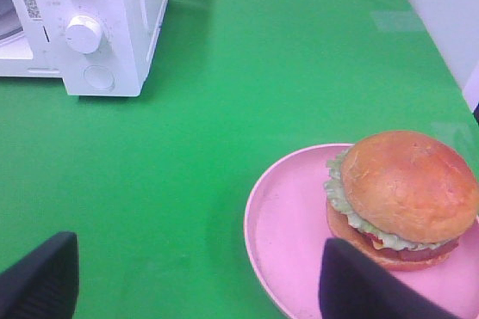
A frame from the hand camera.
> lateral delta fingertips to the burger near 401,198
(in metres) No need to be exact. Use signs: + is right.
+0.16
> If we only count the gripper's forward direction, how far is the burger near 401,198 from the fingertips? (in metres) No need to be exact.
0.19
